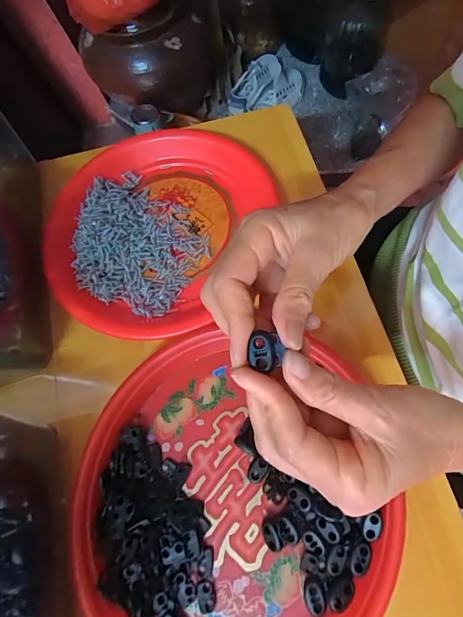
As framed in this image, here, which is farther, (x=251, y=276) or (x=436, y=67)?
(x=436, y=67)

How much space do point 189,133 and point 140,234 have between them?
0.13m

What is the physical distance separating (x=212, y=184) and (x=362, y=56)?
0.75m

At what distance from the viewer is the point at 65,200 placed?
0.40m

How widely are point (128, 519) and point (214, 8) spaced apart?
1.02m

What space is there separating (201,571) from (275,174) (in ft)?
1.16

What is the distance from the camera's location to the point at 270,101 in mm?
896

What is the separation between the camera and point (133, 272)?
15.11 inches

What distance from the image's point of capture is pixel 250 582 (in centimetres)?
31.6

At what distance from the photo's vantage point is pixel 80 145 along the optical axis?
3.609 feet

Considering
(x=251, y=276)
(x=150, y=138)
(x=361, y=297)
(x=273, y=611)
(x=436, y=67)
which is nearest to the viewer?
(x=251, y=276)

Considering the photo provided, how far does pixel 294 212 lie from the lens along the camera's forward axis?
21.6 centimetres

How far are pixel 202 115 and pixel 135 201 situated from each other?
2.291 feet

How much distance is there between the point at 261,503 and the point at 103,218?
298 millimetres

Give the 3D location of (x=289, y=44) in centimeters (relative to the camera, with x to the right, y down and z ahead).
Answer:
(18.4, -86.4, 105.1)

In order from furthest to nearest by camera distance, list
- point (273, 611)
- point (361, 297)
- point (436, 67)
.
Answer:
point (436, 67), point (361, 297), point (273, 611)

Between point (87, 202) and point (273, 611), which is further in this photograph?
point (87, 202)

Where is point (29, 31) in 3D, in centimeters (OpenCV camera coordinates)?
(-45.4, -63.6, 81.0)

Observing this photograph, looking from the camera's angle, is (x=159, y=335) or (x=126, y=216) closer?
(x=159, y=335)

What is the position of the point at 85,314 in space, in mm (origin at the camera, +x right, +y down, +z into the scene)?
(-128, -2, 365)

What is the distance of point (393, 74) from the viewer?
71.6 centimetres

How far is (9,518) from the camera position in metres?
0.32

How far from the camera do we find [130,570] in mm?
323
